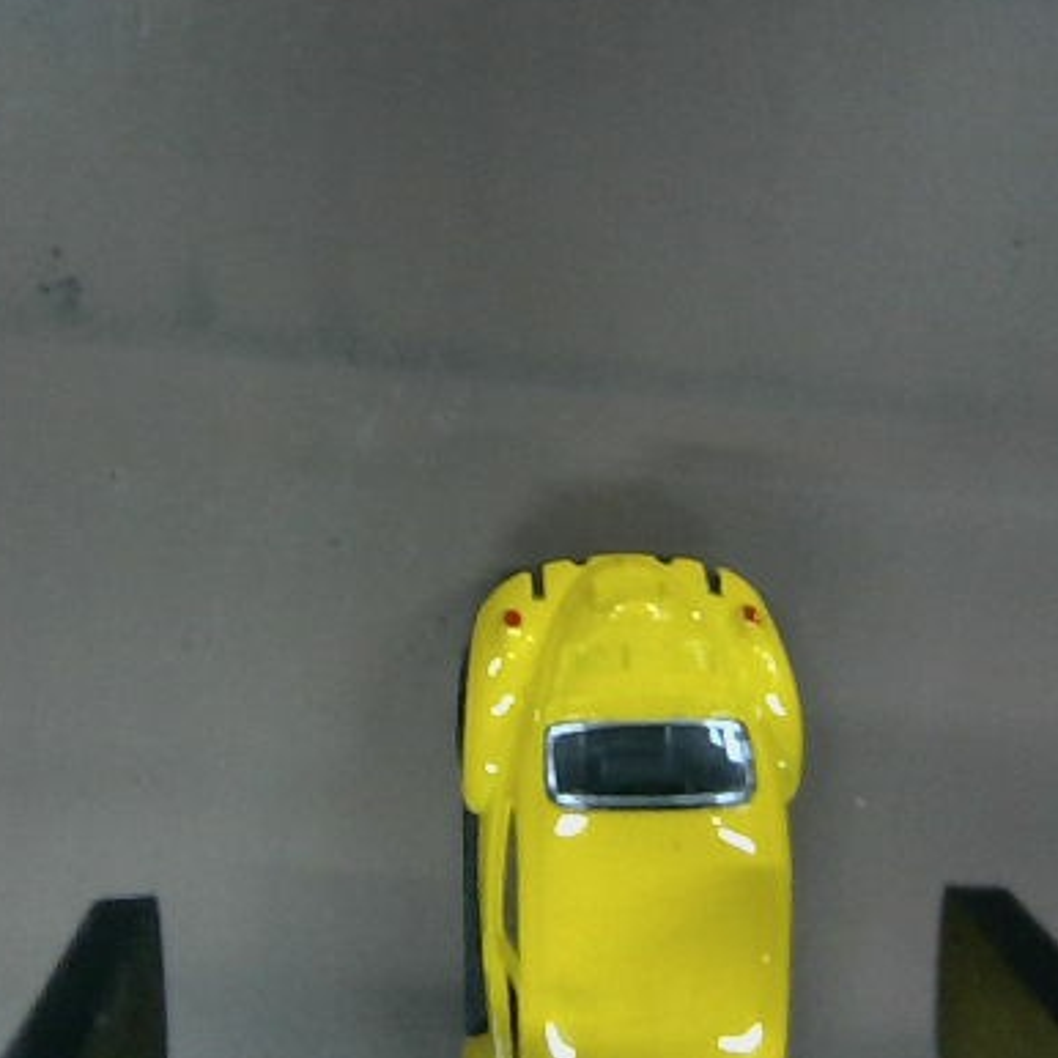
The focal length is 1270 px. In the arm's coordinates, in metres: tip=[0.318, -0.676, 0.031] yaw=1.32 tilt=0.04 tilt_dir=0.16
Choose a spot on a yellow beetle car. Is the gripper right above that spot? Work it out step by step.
Yellow beetle car: at (634, 903)
Going straight down, the gripper lands at: (546, 930)
Error right in the image: about 0.010 m
Error up in the image: about 0.005 m
Image right, in the arm's axes = (cos(yaw), sin(yaw)) = (cos(1.32), sin(1.32)) = (0.248, 0.969)
Image up, in the arm's axes = (-sin(yaw), cos(yaw)) = (-0.969, 0.248)
Move = error right * image right + error up * image up = 0.010 * (0.248, 0.969) + 0.005 * (-0.969, 0.248) = (-0.002, 0.011) m
New position = tip + move = (0.318, -0.676) + (-0.002, 0.011) = (0.316, -0.665) m
Length of the move = sqrt((-0.002)^2 + 0.011^2) = 0.011 m
Lined up (within 0.02 m)? 0.011 < 0.02, so yes
